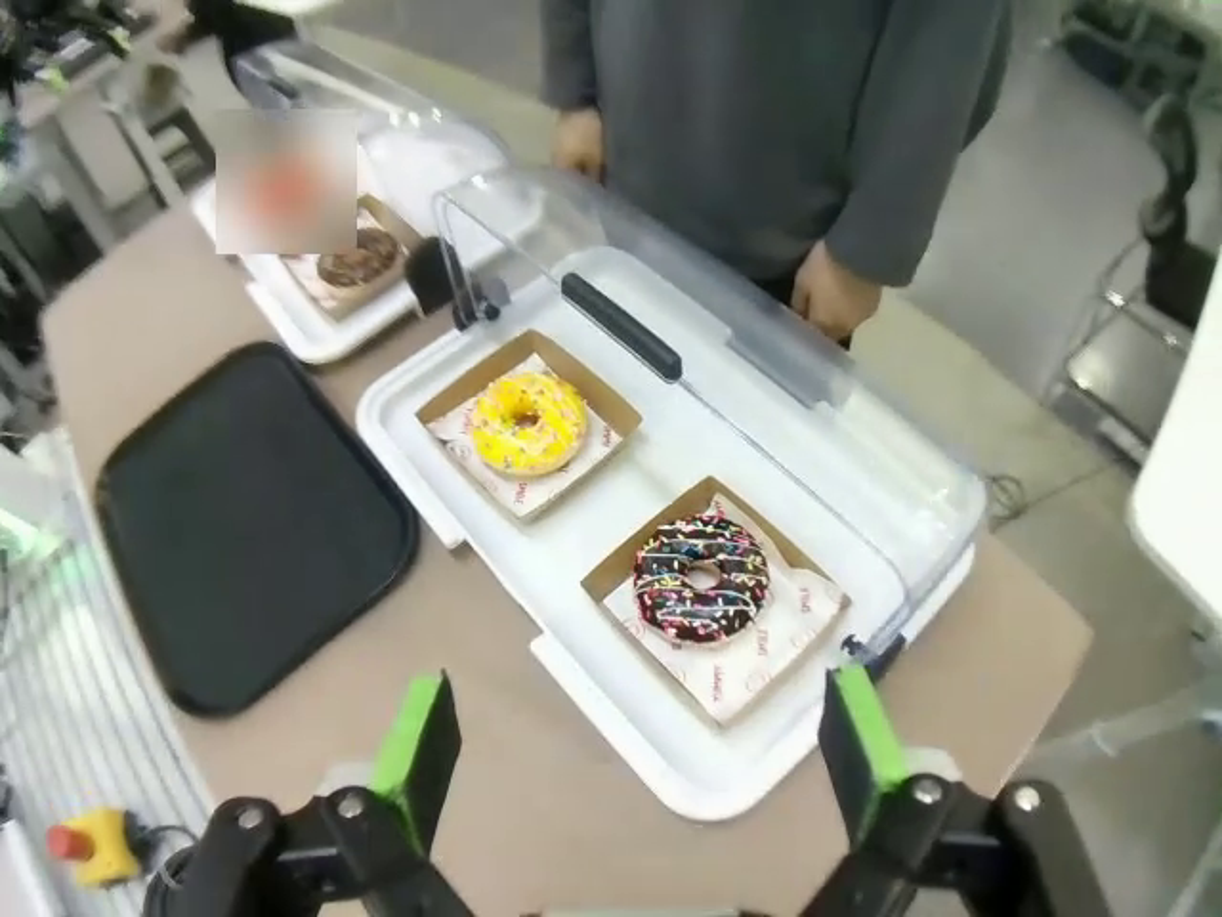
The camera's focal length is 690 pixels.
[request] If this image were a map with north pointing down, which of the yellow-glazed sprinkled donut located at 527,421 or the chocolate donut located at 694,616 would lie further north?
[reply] the chocolate donut
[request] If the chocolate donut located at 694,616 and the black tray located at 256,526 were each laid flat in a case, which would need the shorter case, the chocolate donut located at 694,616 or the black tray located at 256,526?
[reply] the chocolate donut
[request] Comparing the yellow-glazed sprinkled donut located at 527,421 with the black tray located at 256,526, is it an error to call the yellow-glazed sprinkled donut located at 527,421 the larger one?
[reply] yes
